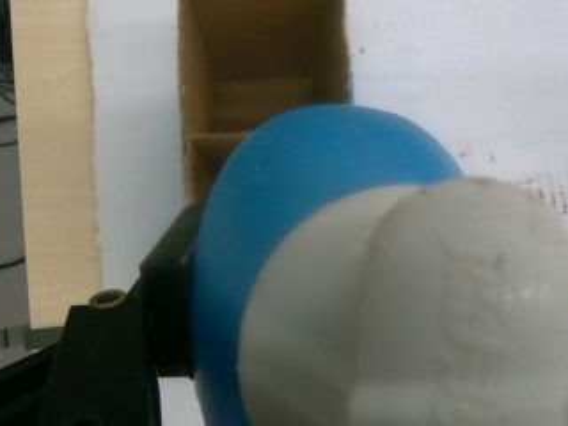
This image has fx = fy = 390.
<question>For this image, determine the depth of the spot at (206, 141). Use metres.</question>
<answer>0.224</answer>
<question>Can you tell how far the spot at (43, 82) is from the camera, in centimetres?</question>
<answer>40.2</answer>
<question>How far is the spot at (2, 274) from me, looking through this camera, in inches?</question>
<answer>41.5</answer>
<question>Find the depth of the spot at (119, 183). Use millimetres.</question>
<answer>389</answer>
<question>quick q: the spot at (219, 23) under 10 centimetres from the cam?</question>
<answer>no</answer>
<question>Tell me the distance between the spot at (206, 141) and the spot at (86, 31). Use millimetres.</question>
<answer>281</answer>
